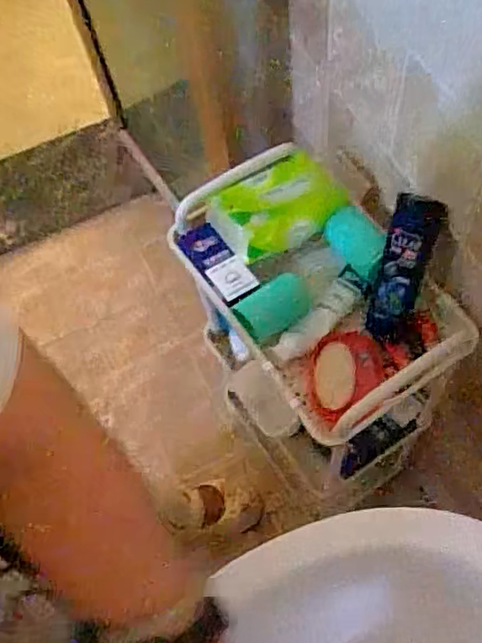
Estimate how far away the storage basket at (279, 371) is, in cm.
73.3
